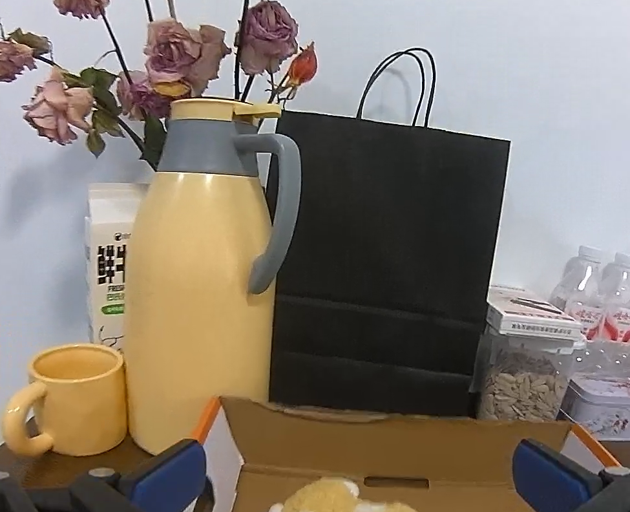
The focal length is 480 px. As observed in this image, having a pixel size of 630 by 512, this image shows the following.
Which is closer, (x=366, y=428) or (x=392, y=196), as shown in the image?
(x=366, y=428)

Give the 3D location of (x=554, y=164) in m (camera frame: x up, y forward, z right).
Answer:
(0.131, 0.582, 0.314)

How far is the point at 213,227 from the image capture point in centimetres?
37.6

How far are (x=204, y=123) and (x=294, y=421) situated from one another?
256 millimetres

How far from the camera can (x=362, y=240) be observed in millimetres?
512

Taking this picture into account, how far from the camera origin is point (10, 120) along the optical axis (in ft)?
2.100

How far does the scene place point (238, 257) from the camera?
0.381m

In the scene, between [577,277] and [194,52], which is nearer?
[194,52]

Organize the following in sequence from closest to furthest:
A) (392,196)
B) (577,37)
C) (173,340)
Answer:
(173,340)
(392,196)
(577,37)

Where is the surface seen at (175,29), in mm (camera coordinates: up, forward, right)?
(208, 392, -129)

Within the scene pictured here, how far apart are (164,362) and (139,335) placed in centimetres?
3.3

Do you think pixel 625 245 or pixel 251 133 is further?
pixel 625 245

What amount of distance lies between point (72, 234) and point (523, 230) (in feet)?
2.083

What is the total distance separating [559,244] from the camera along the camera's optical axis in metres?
0.595

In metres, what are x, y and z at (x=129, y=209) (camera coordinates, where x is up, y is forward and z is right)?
(0.053, 0.476, -0.192)

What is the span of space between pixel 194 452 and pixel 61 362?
37.3cm

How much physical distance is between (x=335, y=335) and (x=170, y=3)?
40.8cm

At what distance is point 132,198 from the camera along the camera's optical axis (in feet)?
1.589

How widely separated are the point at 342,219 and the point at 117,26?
17.62 inches

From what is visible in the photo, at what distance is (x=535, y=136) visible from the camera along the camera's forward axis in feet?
1.901

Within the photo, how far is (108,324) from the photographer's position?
469 mm

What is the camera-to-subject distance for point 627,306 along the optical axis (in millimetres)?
559

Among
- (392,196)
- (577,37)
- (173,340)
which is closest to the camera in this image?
(173,340)
